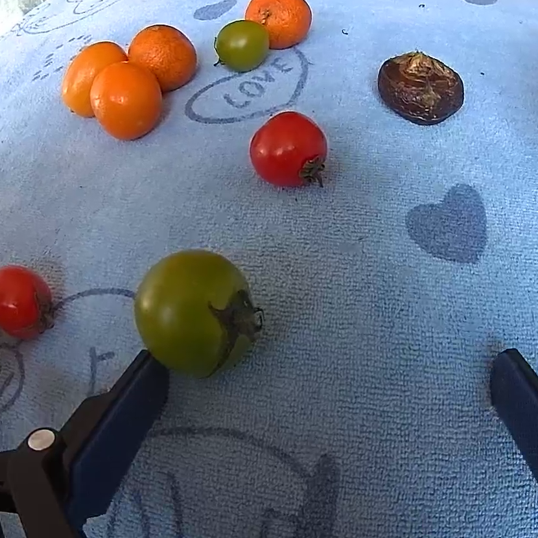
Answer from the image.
- In the camera image, the big green tomato seen at (x=197, y=321) is present on which side of the red tomato seen at (x=287, y=148): left or right?
- left
- Which side of the red tomato seen at (x=287, y=148), right or left from the camera's view, can a gripper come in from sideways with no risk of bumping the dark brown fruit seen at (x=420, y=87)?
- left
- If the image is given a quarter turn counterclockwise, would the dark brown fruit seen at (x=420, y=87) end up below or above the big green tomato seen at (x=197, y=321)?
- above
- With two side-by-side cameras at this spot, which would have the bigger pixel offset between views: the dark brown fruit seen at (x=420, y=87) or the big green tomato seen at (x=197, y=321)?
- the big green tomato
